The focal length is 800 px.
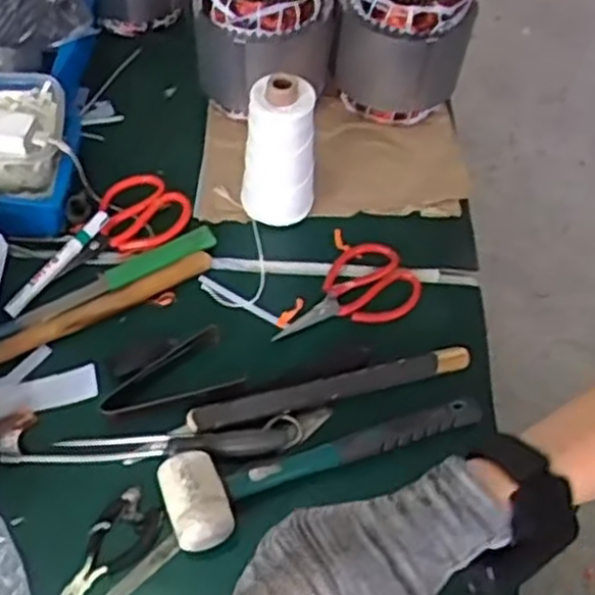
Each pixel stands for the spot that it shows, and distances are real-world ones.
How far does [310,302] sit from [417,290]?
0.348 ft

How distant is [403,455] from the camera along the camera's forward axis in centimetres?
69.2

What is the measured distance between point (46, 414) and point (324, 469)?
252mm

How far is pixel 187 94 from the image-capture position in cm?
96.1

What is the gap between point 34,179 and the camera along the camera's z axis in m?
0.776

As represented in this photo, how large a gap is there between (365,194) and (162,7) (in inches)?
14.15

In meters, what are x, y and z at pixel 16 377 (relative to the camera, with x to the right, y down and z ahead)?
(-0.260, 0.074, 0.736)

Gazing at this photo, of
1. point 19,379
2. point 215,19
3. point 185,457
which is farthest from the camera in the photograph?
point 215,19

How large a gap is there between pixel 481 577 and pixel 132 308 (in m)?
0.441

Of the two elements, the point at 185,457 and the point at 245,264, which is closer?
the point at 185,457

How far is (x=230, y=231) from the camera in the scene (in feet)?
2.741

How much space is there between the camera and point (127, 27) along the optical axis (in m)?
1.012

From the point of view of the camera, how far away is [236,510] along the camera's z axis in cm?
66.8

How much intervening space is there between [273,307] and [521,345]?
1.036m

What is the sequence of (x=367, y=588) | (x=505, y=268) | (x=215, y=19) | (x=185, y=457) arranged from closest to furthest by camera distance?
1. (x=367, y=588)
2. (x=185, y=457)
3. (x=215, y=19)
4. (x=505, y=268)

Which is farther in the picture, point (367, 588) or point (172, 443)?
point (172, 443)

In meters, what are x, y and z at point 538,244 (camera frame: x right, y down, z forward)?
(0.534, -0.119, 1.809)

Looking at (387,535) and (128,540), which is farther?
(128,540)

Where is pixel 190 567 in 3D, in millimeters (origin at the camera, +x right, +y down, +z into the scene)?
(-87, 218, 658)

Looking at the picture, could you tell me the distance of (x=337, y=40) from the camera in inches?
33.36

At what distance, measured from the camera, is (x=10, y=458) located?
2.256ft

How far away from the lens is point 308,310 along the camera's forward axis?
79.3cm

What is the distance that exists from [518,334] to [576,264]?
24.8cm
